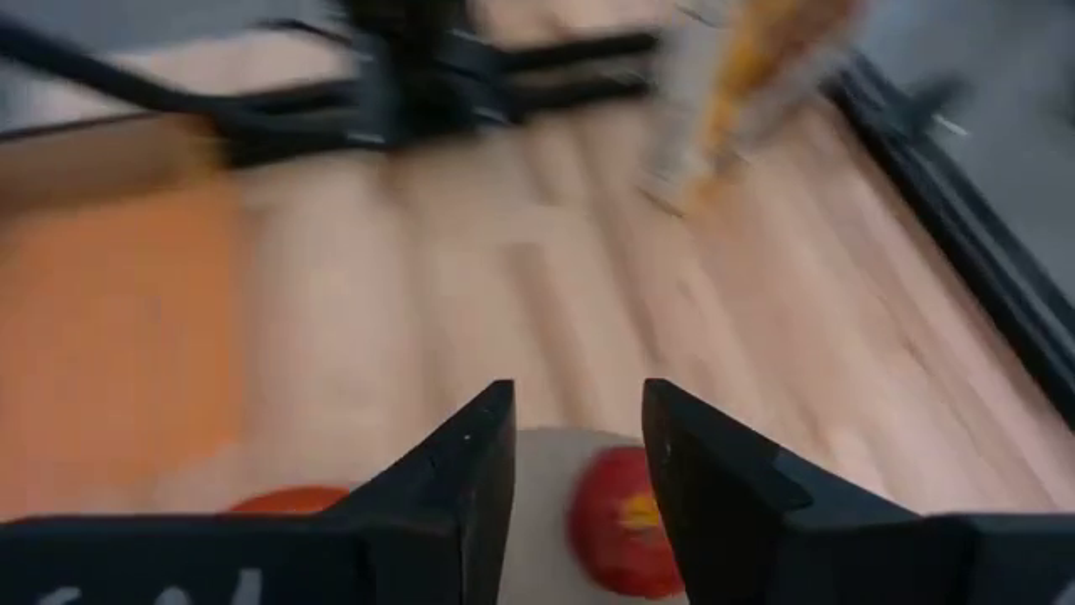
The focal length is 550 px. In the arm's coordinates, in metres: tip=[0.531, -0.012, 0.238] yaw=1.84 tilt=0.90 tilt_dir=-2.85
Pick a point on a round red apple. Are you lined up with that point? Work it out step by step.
Round red apple: at (613, 521)
Spot straight below the gripper: (564, 537)
Offset right in the image: about 0.023 m
Offset up in the image: about 0.003 m
Image right, in the arm's axes = (cos(yaw), sin(yaw)) = (cos(1.84), sin(1.84)) = (-0.266, 0.964)
Image up, in the arm's axes = (-sin(yaw), cos(yaw)) = (-0.964, -0.266)
Move = offset right * image right + offset up * image up = 0.023 * (-0.266, 0.964) + 0.003 * (-0.964, -0.266) = (-0.009, 0.021) m
Target = tip + move = (0.531, -0.012) + (-0.009, 0.021) = (0.522, 0.009) m
Distance to move = sqrt((-0.009)^2 + 0.021^2) = 0.023 m
Lined up (within 0.02 m)? 0.023 >= 0.02, so no
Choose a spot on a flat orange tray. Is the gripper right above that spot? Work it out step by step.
Flat orange tray: at (101, 336)
Spot straight below the gripper: (564, 537)
Offset right in the image: about -0.325 m
Offset up in the image: about 0.139 m
Image right, in the arm's axes = (cos(yaw), sin(yaw)) = (cos(1.84), sin(1.84)) = (-0.266, 0.964)
Image up, in the arm's axes = (-sin(yaw), cos(yaw)) = (-0.964, -0.266)
Move = offset right * image right + offset up * image up = -0.325 * (-0.266, 0.964) + 0.139 * (-0.964, -0.266) = (-0.048, -0.350) m
Target = tip + move = (0.531, -0.012) + (-0.048, -0.350) = (0.483, -0.362) m
Distance to move = sqrt((-0.048)^2 + (-0.350)^2) = 0.353 m
Lined up (within 0.02 m)? 0.353 >= 0.02, so no
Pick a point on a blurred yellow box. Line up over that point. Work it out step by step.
Blurred yellow box: at (758, 76)
Spot straight below the gripper: (564, 537)
Offset right in the image: about 0.140 m
Offset up in the image: about 0.286 m
Image right, in the arm's axes = (cos(yaw), sin(yaw)) = (cos(1.84), sin(1.84)) = (-0.266, 0.964)
Image up, in the arm's axes = (-sin(yaw), cos(yaw)) = (-0.964, -0.266)
Move = offset right * image right + offset up * image up = 0.140 * (-0.266, 0.964) + 0.286 * (-0.964, -0.266) = (-0.313, 0.059) m
Target = tip + move = (0.531, -0.012) + (-0.313, 0.059) = (0.218, 0.047) m
Distance to move = sqrt((-0.313)^2 + 0.059^2) = 0.319 m
Lined up already (within 0.02 m)? 0.319 >= 0.02, so no
